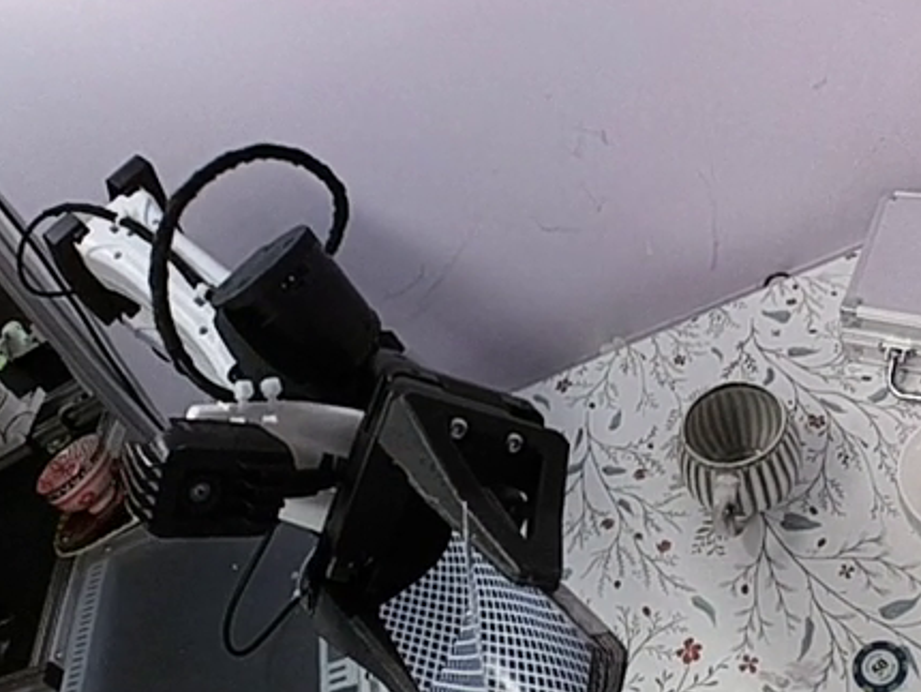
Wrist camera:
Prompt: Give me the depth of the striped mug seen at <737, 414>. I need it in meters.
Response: I'd estimate 0.563 m.

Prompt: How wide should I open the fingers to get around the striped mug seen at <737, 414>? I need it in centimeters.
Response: About 9.6 cm.

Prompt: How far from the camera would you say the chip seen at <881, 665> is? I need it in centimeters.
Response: I'd say 43.1 cm.

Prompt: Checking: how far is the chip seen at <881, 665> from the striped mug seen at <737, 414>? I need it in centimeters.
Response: I'd say 22.7 cm.

